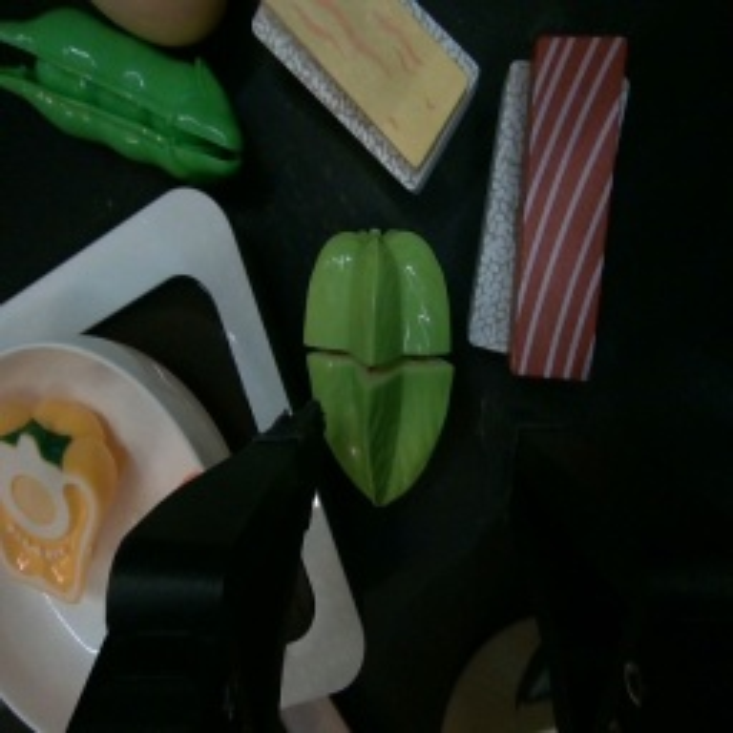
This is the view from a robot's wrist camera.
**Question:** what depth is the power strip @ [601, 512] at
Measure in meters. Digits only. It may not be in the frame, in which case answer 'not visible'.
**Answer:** not visible

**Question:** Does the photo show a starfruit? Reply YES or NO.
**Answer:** YES

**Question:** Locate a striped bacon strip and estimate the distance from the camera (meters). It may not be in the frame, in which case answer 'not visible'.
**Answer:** [571, 201], 0.134 meters

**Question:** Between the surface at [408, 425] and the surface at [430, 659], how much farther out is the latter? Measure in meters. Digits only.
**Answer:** 0.038

